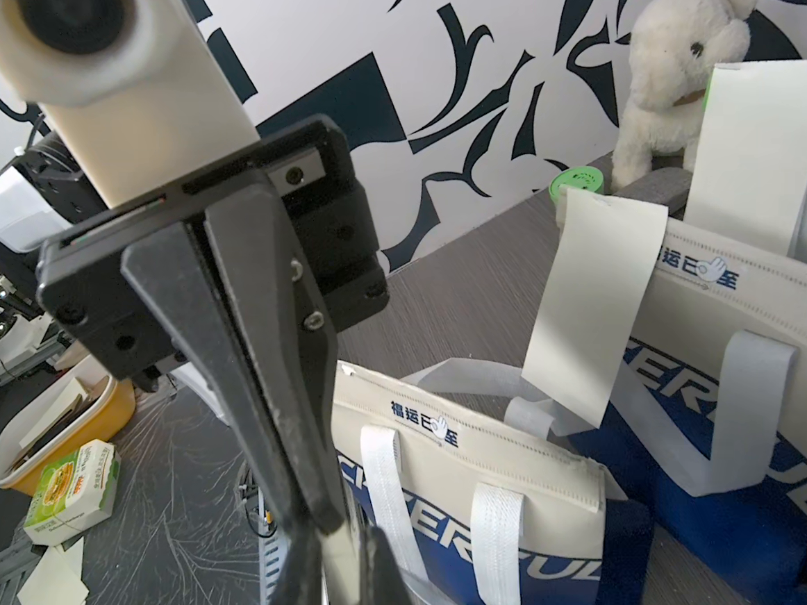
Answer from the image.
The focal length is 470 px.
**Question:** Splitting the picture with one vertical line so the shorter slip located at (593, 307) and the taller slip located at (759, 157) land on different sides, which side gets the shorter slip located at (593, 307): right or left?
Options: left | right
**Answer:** left

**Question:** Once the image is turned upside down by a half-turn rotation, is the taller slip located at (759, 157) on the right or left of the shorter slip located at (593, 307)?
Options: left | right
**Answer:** left

